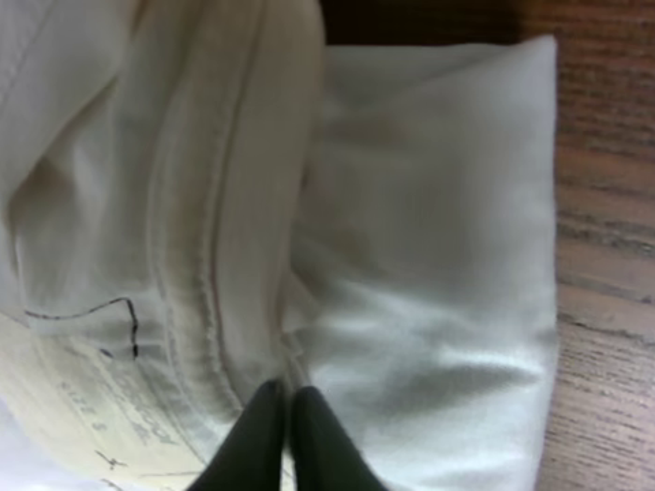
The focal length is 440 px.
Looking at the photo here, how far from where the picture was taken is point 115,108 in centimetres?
8.0

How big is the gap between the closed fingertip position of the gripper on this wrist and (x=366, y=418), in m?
0.023

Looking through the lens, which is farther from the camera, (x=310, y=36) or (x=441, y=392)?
(x=441, y=392)

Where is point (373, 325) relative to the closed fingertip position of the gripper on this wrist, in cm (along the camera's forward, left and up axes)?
(0.4, -1.9, 1.7)

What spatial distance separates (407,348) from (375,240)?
26 mm

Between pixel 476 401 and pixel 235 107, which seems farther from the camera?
pixel 476 401

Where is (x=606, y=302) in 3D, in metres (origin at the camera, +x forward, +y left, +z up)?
(0.097, -0.058, -0.012)

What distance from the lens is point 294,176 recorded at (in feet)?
0.289

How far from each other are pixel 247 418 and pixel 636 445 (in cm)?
9.2

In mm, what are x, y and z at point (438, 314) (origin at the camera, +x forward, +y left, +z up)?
(97, -23, -15)

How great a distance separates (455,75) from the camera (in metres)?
0.084

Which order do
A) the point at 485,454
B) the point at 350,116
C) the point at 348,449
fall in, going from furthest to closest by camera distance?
the point at 485,454 > the point at 350,116 > the point at 348,449

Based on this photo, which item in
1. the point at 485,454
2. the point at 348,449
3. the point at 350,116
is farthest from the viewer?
the point at 485,454

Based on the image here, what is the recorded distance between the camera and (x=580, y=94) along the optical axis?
8.5cm

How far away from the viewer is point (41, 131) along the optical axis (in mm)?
83

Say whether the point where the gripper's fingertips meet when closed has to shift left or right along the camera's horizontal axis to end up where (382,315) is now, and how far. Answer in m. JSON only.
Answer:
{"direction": "right", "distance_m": 0.021}

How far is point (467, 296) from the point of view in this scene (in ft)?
0.314

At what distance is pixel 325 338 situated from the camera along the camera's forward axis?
10.0cm

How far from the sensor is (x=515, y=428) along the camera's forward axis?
0.106 m

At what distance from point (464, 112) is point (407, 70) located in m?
0.013

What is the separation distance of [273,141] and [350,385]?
2.31 inches

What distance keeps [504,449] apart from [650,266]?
0.052 metres

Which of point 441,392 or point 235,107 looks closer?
point 235,107

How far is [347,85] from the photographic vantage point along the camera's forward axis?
0.088 m

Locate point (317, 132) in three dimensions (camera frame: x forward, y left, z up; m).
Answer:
(0.090, 0.002, 0.023)

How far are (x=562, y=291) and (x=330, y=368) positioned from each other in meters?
0.053
